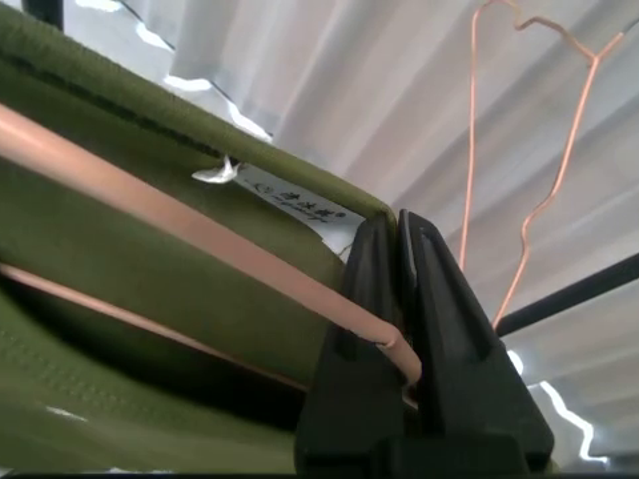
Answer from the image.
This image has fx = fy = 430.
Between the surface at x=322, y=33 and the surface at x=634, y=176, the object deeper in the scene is the surface at x=322, y=33.
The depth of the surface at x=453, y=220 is 1225 millimetres.
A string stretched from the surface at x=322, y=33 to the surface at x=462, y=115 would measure 439 millimetres.
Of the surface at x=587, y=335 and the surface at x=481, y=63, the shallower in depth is the surface at x=481, y=63.
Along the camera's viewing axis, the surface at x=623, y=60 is 818 millimetres out.
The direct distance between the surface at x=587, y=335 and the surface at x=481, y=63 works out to 881 millimetres.
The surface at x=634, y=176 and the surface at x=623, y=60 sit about 271 millimetres from each other.
